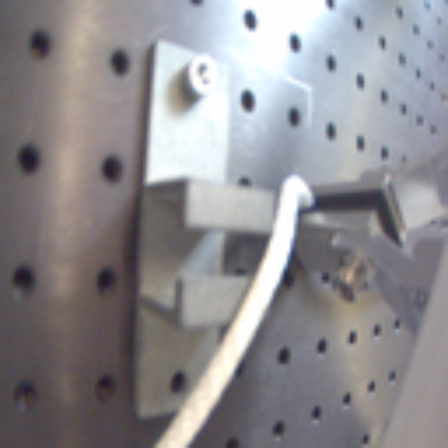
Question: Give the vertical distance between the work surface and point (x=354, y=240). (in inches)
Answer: ~1.6 inches

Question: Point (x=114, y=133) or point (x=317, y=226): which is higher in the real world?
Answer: point (x=317, y=226)

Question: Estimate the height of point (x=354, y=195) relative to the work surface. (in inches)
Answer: ~1.2 inches

